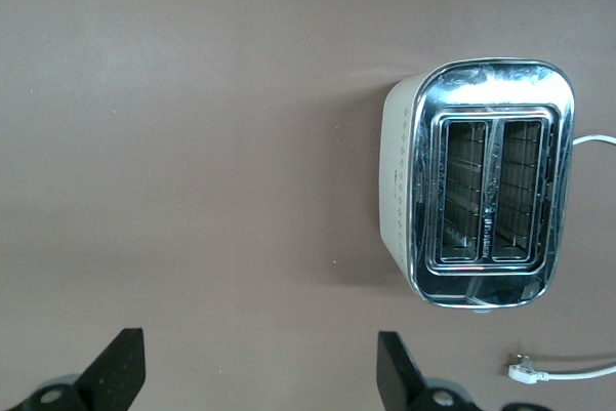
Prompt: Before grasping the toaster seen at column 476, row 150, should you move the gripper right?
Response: Yes

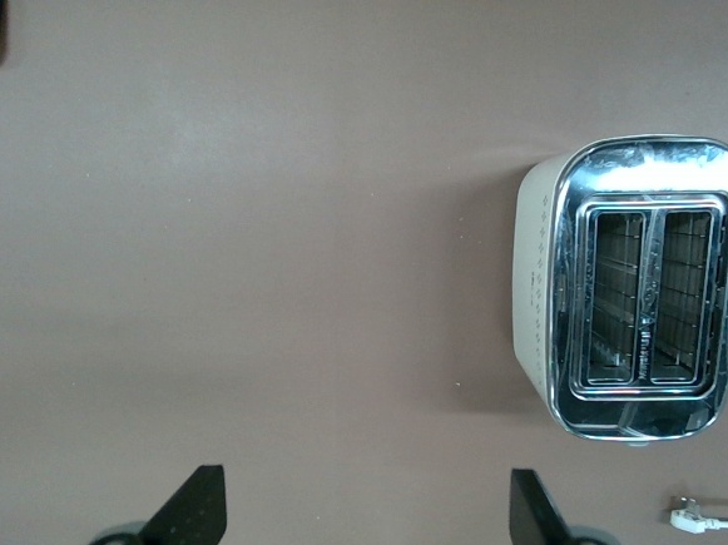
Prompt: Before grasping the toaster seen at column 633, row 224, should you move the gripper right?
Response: Yes

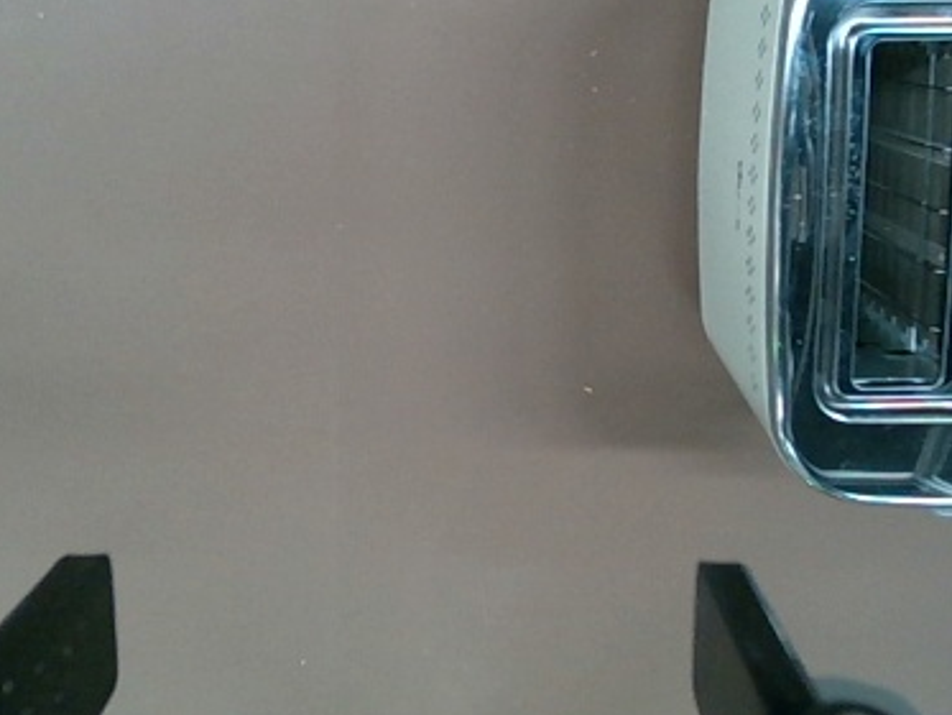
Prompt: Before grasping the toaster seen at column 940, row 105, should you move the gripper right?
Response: Yes

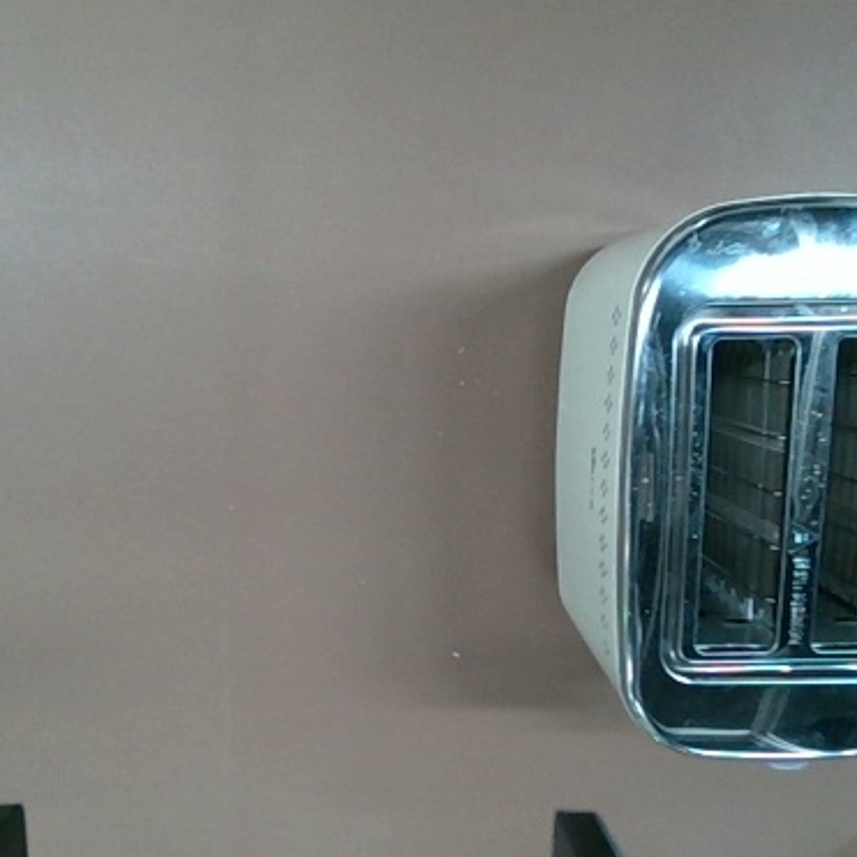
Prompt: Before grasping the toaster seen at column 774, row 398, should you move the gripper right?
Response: Yes

